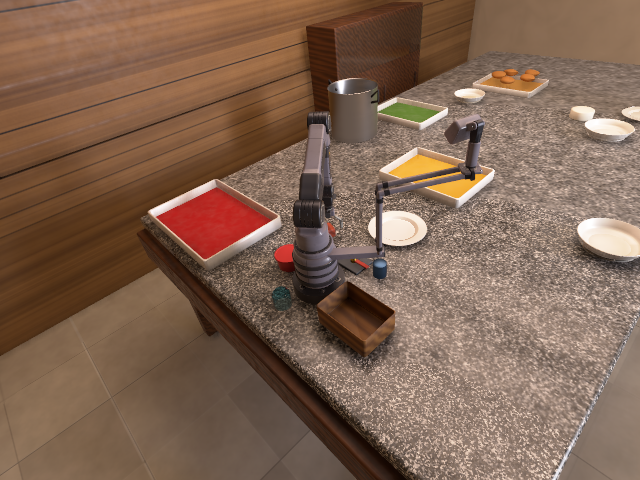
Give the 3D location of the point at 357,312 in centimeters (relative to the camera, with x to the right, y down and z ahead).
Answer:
(13.5, 26.0, 132.7)

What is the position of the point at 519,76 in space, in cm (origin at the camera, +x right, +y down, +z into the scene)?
(161.9, -132.7, 299.7)

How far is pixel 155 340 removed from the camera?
8.235 feet

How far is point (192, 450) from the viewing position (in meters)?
1.93

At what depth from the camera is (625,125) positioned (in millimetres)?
2154

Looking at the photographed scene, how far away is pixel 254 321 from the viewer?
134.5 cm

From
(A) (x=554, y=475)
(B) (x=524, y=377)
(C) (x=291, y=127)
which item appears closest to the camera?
(A) (x=554, y=475)

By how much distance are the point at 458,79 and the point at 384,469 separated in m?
3.18

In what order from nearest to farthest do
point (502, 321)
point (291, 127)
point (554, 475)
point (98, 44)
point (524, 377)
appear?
point (554, 475) → point (524, 377) → point (502, 321) → point (98, 44) → point (291, 127)

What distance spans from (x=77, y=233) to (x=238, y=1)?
6.655ft

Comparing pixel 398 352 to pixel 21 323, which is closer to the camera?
pixel 398 352

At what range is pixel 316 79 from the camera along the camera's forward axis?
131.58 inches

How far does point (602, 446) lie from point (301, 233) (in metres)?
1.80

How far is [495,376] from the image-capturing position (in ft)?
3.59

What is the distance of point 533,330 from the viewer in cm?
120.1

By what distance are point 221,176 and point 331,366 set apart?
2382 mm

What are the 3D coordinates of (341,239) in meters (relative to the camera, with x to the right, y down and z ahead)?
(0.097, -0.002, 1.663)

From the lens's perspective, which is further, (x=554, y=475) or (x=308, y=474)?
(x=308, y=474)

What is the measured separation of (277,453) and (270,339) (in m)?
0.95

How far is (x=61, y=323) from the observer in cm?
271.9

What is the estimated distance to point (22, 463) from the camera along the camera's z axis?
6.428 ft

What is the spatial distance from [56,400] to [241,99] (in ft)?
8.02

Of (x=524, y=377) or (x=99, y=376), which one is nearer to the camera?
(x=524, y=377)
